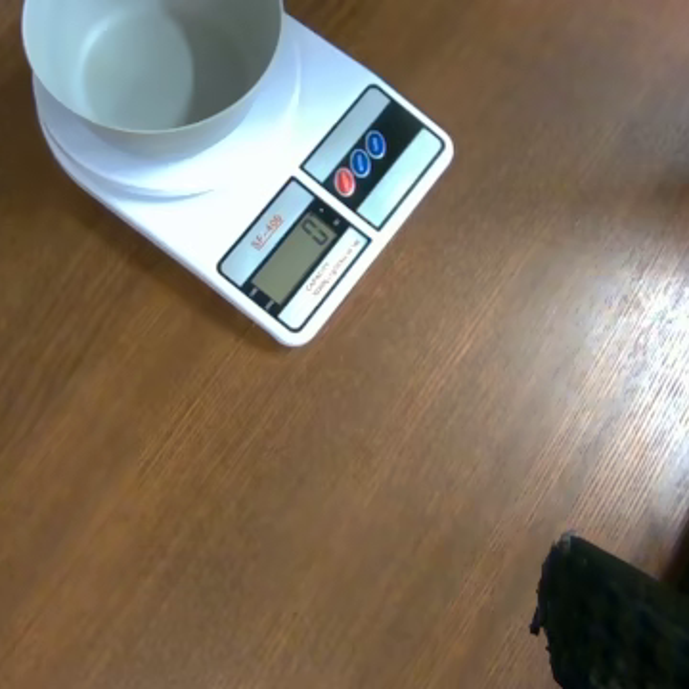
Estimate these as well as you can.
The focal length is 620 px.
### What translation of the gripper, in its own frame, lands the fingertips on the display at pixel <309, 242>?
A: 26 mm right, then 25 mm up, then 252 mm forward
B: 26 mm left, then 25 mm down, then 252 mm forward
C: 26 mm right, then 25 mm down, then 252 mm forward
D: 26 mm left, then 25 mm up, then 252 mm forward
C

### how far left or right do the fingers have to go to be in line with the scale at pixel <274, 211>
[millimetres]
7 mm right.

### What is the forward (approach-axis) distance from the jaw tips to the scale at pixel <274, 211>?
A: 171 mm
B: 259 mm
B

